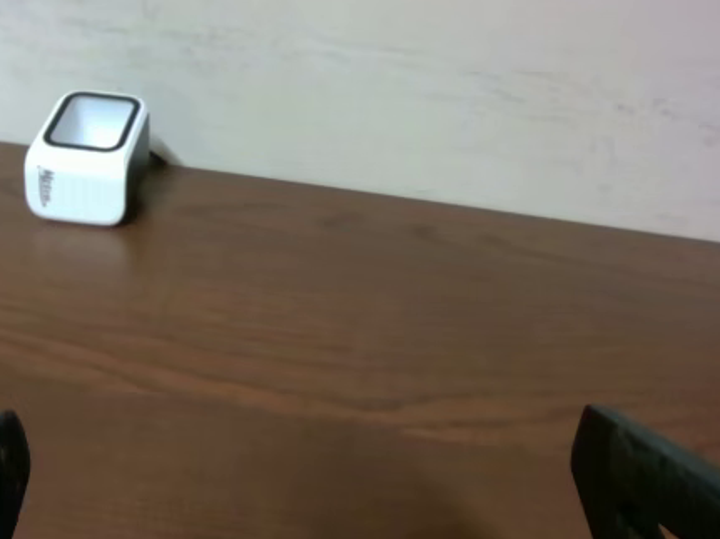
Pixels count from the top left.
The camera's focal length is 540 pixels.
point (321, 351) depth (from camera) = 37 cm
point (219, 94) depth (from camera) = 56 cm
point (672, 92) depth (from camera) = 58 cm
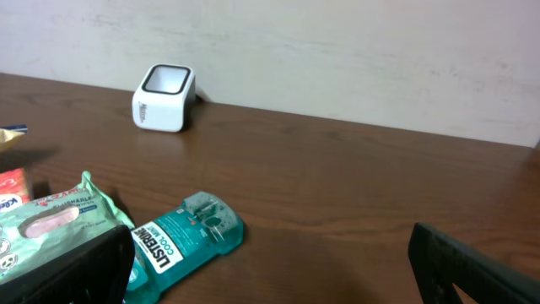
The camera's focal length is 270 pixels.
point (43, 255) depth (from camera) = 24 cm
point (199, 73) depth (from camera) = 59 cm
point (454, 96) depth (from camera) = 57 cm
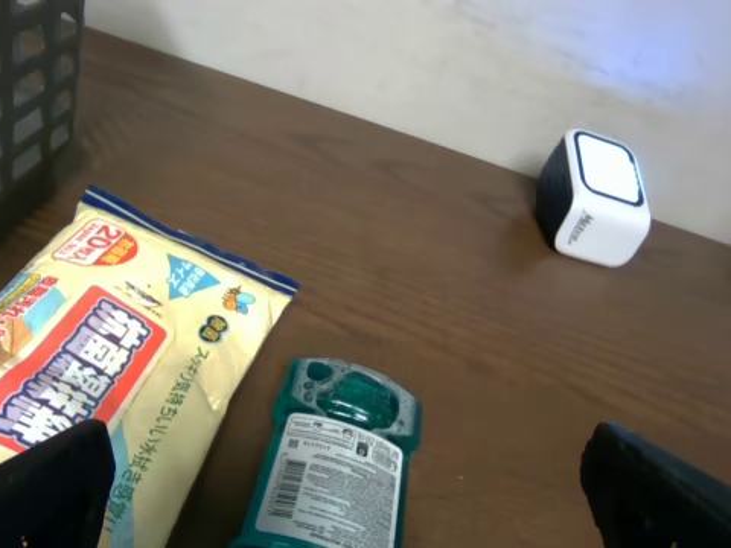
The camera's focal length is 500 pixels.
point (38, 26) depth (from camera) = 23 cm
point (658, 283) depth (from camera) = 53 cm
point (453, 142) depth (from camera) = 61 cm
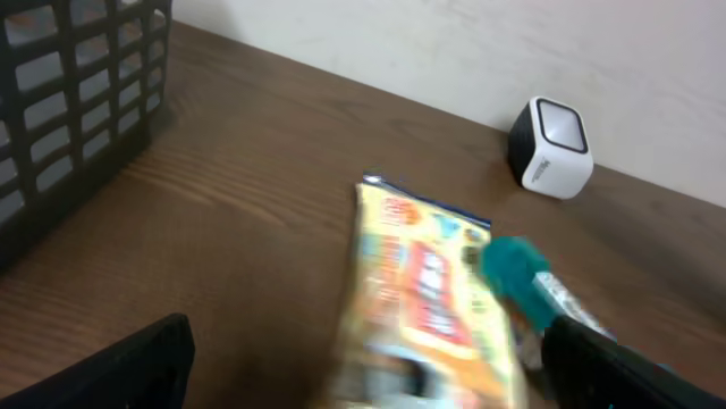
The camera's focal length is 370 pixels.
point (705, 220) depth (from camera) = 60 cm
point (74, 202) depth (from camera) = 26 cm
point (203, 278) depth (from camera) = 25 cm
